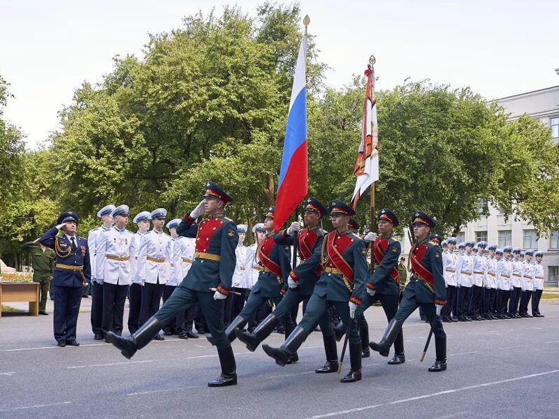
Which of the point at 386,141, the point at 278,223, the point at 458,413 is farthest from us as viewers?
the point at 386,141

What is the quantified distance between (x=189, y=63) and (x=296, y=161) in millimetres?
24083

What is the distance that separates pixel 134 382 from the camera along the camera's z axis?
858 centimetres

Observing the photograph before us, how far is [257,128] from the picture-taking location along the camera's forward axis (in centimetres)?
3410

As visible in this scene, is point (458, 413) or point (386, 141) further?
point (386, 141)

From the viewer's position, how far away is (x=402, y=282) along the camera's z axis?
27.2 meters

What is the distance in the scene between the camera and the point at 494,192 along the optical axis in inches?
1424

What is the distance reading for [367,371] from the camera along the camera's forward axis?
10.1 metres

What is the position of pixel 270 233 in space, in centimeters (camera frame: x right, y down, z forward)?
(-14, 35, 1130)

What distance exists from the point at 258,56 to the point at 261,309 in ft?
67.8

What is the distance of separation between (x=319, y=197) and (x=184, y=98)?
24.1 ft

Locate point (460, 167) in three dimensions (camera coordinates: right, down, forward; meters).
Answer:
(7.55, -1.73, 32.26)

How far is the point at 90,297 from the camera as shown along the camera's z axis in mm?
29441

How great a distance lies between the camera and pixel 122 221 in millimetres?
12859

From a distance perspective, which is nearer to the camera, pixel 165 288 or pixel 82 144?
pixel 165 288

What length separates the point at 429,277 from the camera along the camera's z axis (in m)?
10.2

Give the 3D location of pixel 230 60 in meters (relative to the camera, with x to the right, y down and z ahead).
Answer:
(-2.10, -6.44, 33.51)

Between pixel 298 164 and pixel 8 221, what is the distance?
175 feet

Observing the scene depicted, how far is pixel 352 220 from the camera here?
9.90m

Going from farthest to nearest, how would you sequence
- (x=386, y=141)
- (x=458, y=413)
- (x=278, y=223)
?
(x=386, y=141) > (x=278, y=223) > (x=458, y=413)

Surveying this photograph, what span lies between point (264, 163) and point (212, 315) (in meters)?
24.1

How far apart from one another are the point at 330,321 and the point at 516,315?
15.5 m
